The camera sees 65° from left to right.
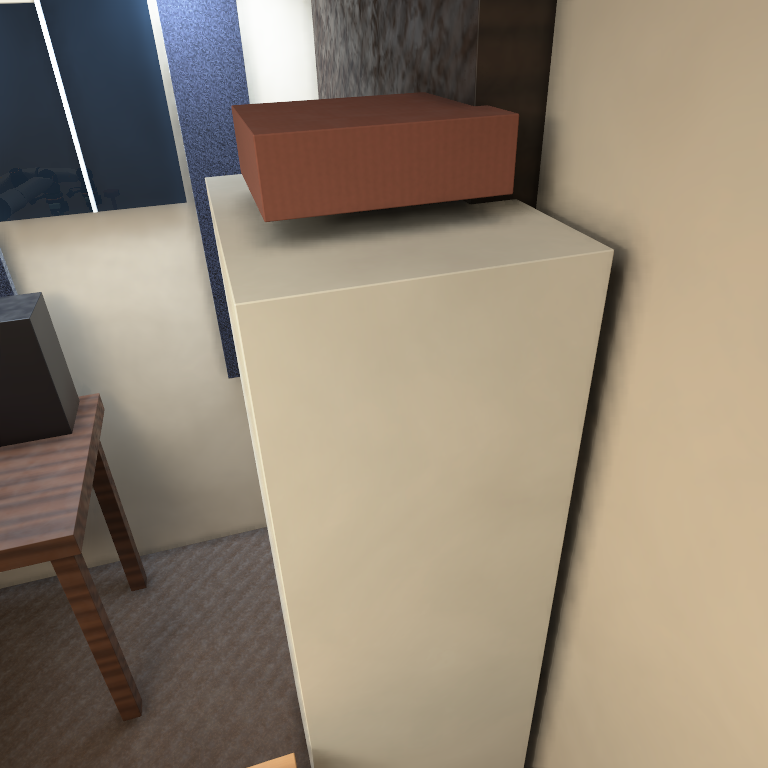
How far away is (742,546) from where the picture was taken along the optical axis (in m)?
0.587

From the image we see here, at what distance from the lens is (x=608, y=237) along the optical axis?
69.9cm

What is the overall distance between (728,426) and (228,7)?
4.724ft

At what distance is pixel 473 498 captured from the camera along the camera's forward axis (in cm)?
77.1

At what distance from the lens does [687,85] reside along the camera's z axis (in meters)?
0.552

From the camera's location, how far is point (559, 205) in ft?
2.571

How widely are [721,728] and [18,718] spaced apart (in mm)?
1844

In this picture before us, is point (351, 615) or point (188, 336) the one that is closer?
point (351, 615)

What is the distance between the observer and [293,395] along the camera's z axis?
2.025 feet

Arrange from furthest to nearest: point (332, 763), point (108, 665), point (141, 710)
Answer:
1. point (141, 710)
2. point (108, 665)
3. point (332, 763)

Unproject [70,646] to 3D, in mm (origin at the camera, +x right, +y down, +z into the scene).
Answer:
(-987, 826, 1907)

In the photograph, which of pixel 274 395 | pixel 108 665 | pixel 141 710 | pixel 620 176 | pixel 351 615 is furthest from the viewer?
pixel 141 710

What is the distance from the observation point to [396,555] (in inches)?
30.79

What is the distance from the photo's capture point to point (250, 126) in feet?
2.172

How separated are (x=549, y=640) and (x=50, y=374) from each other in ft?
4.272

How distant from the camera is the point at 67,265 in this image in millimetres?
1654

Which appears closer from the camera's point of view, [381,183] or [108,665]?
[381,183]

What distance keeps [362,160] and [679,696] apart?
72.6 centimetres

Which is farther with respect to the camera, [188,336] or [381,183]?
[188,336]

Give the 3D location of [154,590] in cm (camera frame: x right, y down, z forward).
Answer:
(-78.9, 71.0, 208.5)

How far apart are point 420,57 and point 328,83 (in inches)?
25.71

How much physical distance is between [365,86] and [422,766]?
1262 millimetres

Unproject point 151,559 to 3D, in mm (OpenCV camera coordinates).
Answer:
(-846, 639, 2205)
